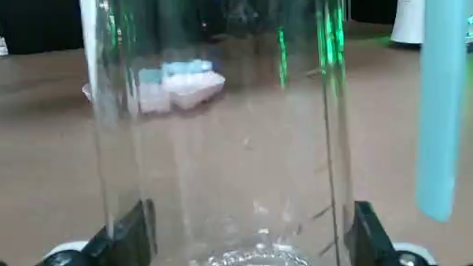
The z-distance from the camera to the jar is 0.095 m.
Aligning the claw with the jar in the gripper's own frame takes 0.006 m to the left and 0.078 m up.
